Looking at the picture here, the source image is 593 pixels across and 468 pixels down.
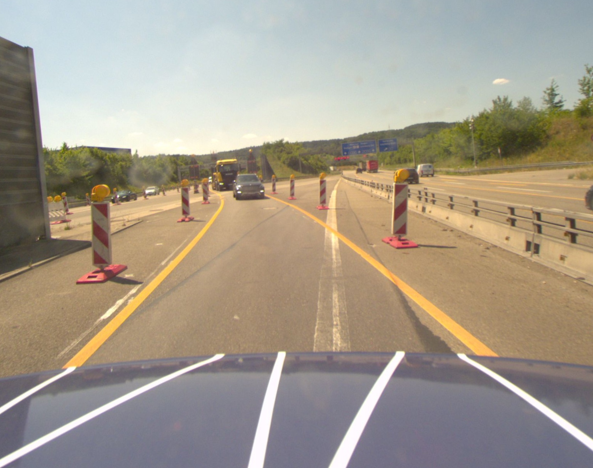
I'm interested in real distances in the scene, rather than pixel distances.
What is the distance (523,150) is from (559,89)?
19266mm

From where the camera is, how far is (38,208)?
9983mm

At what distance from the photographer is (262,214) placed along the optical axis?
48.8 ft

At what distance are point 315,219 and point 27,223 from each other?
341 inches

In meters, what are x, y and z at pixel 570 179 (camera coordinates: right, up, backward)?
(18.87, 3.92, -24.68)

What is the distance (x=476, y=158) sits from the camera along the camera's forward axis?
50.7 metres

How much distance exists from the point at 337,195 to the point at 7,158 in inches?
679

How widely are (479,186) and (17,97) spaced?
80.7 ft

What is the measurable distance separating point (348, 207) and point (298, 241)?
7.29 m

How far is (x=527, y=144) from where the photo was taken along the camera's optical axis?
4881 centimetres

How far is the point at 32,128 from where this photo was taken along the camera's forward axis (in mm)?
9708

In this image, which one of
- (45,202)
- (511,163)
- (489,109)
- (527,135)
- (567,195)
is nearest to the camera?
(45,202)

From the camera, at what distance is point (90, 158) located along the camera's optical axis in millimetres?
74686

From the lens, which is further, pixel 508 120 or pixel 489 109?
pixel 489 109

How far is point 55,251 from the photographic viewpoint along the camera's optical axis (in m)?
8.78

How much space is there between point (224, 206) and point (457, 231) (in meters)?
13.3

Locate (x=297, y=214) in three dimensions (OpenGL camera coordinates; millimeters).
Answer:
(14, 861, -14001)

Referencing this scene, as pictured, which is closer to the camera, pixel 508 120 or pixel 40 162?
pixel 40 162

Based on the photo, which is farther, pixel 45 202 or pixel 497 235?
pixel 45 202

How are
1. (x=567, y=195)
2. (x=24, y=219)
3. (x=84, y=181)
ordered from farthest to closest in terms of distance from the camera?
(x=84, y=181)
(x=567, y=195)
(x=24, y=219)

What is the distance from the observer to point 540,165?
42.0m

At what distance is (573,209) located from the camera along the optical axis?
37.7 ft

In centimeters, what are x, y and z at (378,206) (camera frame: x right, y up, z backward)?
(347, 125, -1515)
